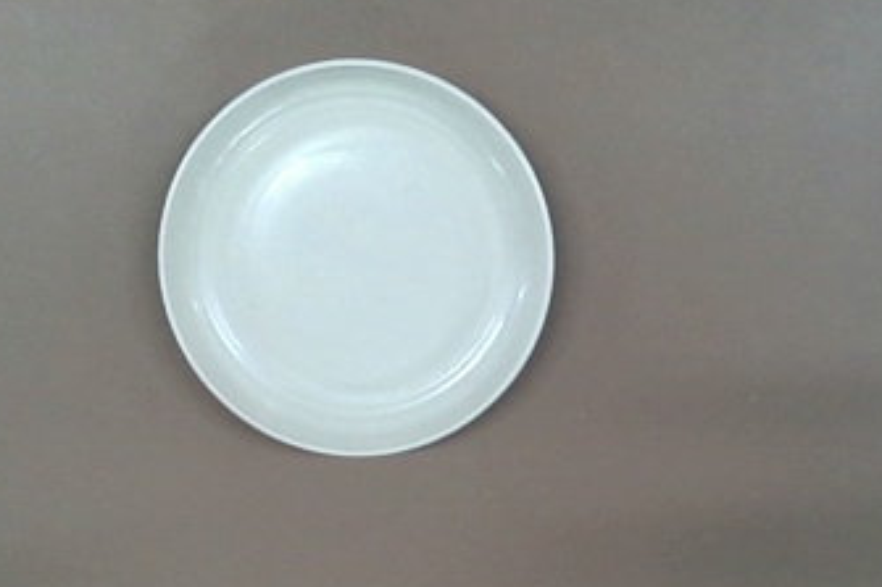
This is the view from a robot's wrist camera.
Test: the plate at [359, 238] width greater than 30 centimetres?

no

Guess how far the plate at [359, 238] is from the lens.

52.8 centimetres

